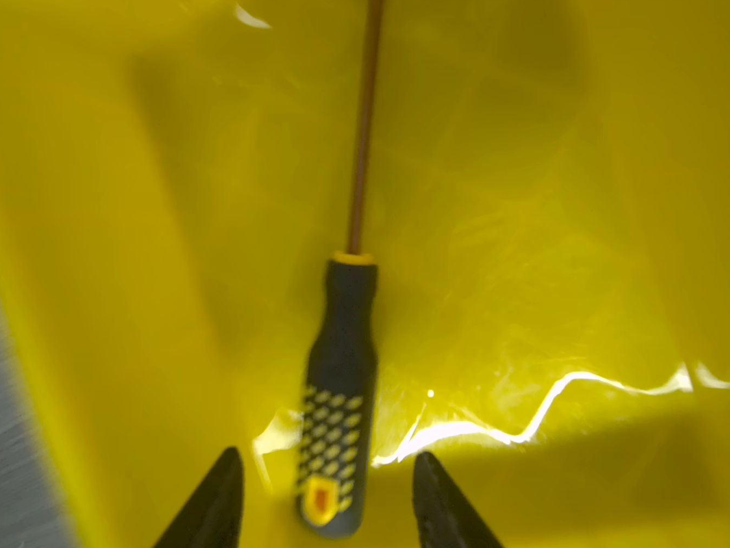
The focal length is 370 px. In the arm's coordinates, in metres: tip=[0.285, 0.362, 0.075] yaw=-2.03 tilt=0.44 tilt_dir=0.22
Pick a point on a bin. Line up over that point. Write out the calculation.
Bin: at (619, 158)
Where the gripper would land: (374, 391)
Gap right in the picture ≈ 0.074 m
Gap up in the picture ≈ 0.078 m
Picture right, in the arm's axes = (cos(yaw), sin(yaw)) = (cos(-2.03), sin(-2.03)) = (-0.443, -0.896)
Picture up, in the arm's axes = (-sin(yaw), cos(yaw)) = (0.896, -0.443)
Move = gap right * picture right + gap up * picture up = 0.074 * (-0.443, -0.896) + 0.078 * (0.896, -0.443) = (0.037, -0.101) m
New position = tip + move = (0.285, 0.362) + (0.037, -0.101) = (0.322, 0.261) m
Length of the move = sqrt(0.037^2 + (-0.101)^2) = 0.108 m
Lined up before moving (within 0.02 m)? 0.108 >= 0.02, so no
